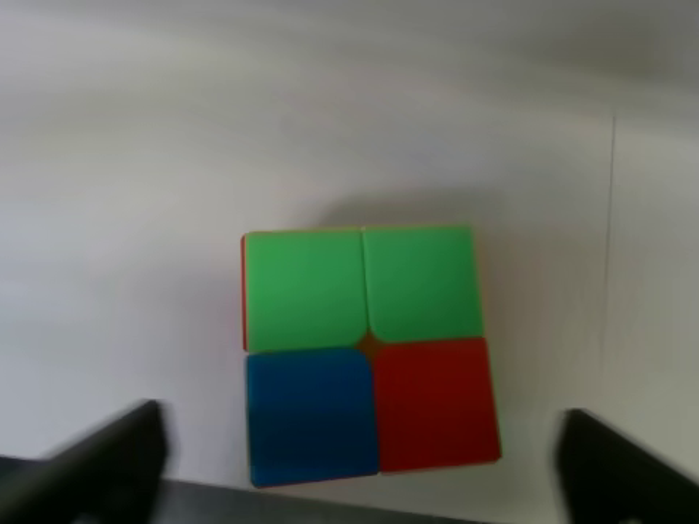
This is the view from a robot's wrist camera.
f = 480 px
If you measured straight from the point at 329,37 to the point at 28,374 with a ruler, what would you get, in cm? Answer in a sentence.
Answer: The point at 28,374 lies at a distance from the point at 329,37 of about 14.2 cm.
Please report the distance between the lens and the point at 28,374. Measure in cm. Answer in a sentence.
Answer: Looking through the camera, the point at 28,374 is about 13.9 cm away.
Estimate the camera's range to the point at 519,427. Measure in cm. Answer in a sentence.
Answer: The point at 519,427 lies at roughly 14.9 cm from the camera.
Tell which is farther away: the point at 13,403 or the point at 329,37. Answer in a sentence.
Answer: Given the point at 13,403 and the point at 329,37, the farther one from the lens is the point at 329,37.
